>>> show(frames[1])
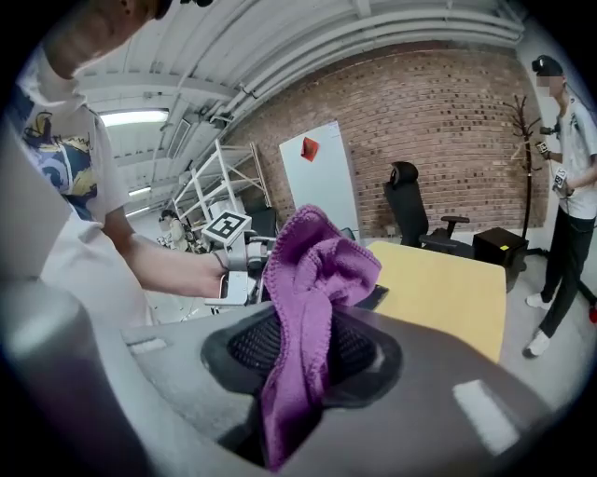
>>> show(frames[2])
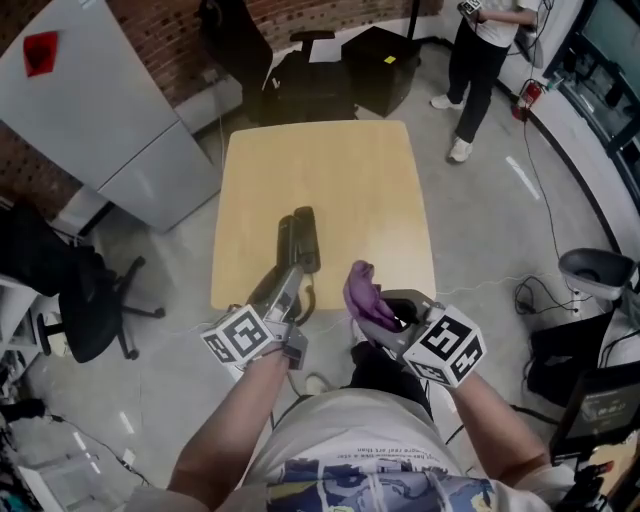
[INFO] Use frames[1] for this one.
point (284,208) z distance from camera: 2.03m
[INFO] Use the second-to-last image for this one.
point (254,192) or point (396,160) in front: point (396,160)
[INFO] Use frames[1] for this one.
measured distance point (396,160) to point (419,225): 0.71m
